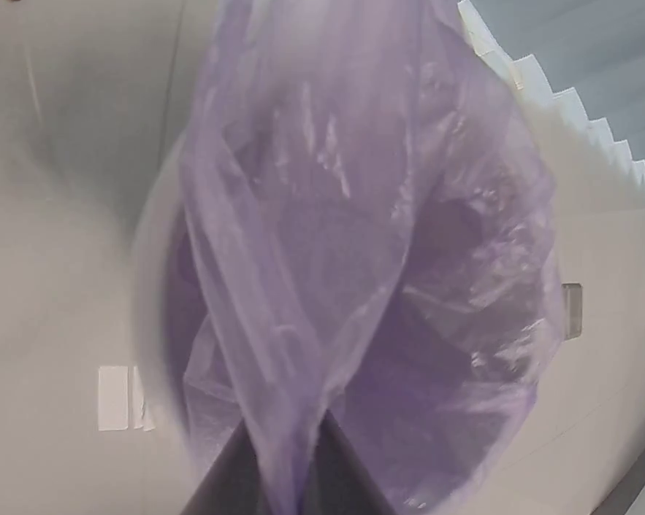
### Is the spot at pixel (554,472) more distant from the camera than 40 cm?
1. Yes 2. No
1.

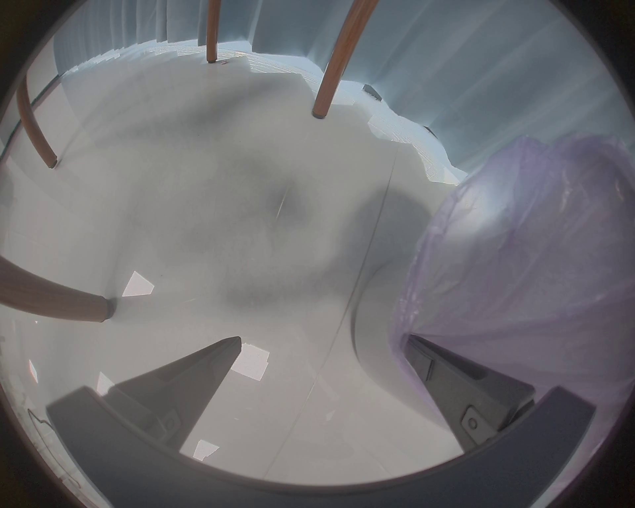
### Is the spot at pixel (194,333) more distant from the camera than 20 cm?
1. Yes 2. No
2.

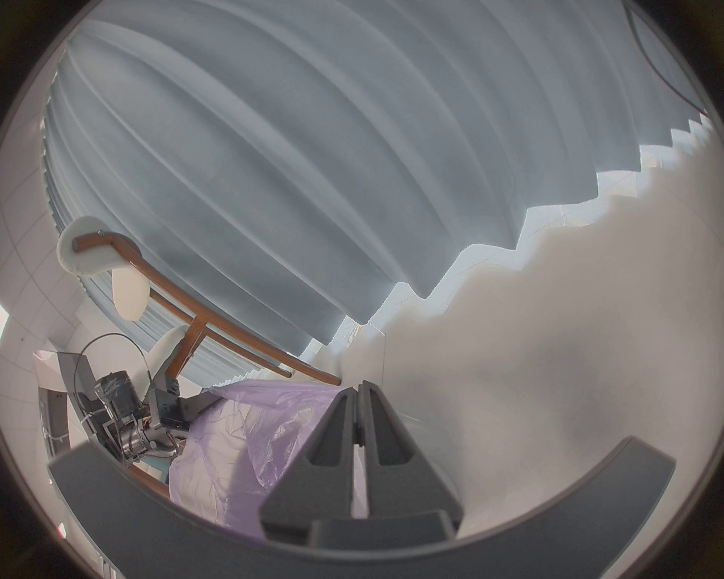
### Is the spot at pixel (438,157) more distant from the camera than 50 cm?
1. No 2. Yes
1.

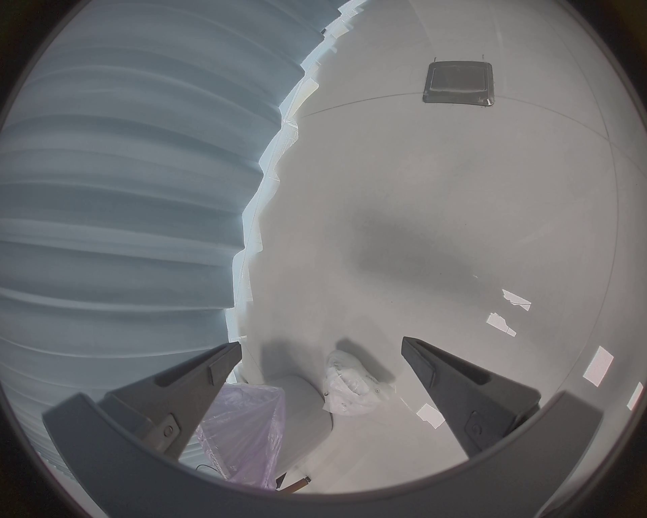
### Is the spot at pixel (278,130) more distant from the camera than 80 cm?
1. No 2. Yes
1.

